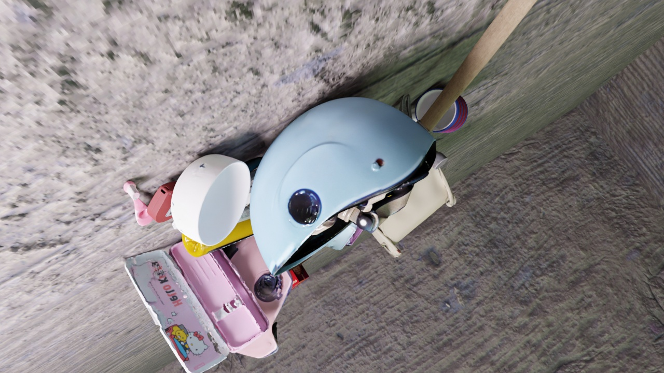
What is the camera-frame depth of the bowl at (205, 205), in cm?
54.7
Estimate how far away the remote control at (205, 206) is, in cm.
70.9
